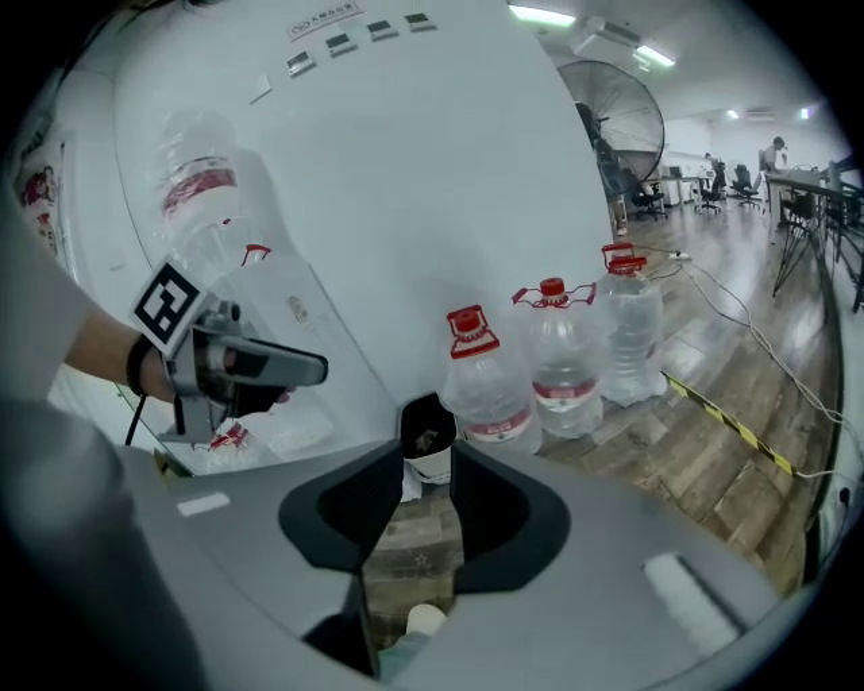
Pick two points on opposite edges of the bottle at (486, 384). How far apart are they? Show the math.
Actual span ≈ 22.3 cm
Edge pixels: (440, 400), (525, 372)
Apparent span = √((525 − 440)² + (400 − 372)²) = 89 px
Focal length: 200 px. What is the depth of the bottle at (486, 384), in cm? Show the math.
Depth = focal length × actual span / apparent span = 200 × 22.3 / 89 = 50.1 cm
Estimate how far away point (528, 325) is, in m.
0.520
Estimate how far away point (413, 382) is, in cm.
72.8
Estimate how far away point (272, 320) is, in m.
0.333
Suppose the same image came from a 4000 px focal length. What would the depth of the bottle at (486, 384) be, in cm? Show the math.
Depth = focal length × actual span / apparent span = 4000 × 22.3 / 89 = 1002.2 cm
